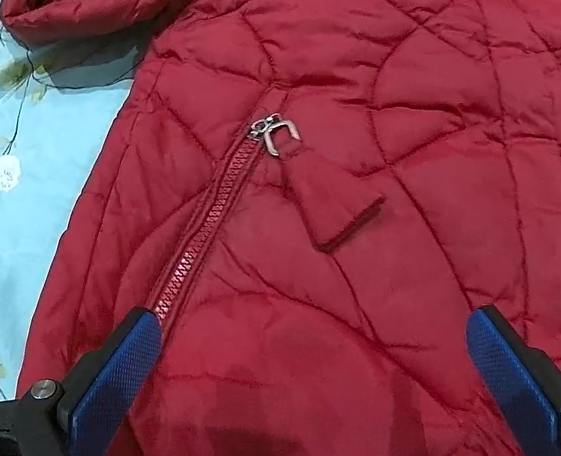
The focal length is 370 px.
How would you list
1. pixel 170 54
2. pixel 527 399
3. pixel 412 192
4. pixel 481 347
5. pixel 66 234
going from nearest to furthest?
1. pixel 527 399
2. pixel 481 347
3. pixel 66 234
4. pixel 412 192
5. pixel 170 54

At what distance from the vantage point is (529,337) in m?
0.169

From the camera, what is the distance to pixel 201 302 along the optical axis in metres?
0.181

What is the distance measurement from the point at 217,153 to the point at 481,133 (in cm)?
16.5

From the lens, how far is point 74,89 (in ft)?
0.861

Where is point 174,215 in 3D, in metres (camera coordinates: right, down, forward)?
(-0.056, -0.006, 0.193)

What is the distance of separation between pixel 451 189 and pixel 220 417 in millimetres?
170

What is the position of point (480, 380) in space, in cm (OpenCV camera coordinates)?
(10.1, 8.2, 16.4)

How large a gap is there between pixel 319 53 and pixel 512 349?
204mm

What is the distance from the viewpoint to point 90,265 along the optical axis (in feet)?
0.555

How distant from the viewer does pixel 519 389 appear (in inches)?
2.79

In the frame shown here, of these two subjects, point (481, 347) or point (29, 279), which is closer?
point (481, 347)

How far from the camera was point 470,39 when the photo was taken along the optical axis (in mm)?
226

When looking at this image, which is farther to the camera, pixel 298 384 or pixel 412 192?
pixel 412 192

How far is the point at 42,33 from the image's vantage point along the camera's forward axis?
23.0 centimetres

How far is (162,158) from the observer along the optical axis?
20.2 cm

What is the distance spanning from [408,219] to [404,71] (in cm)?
10.0

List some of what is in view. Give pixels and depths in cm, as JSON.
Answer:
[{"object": "large red quilted coat", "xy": [399, 78], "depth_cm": 21.9}]
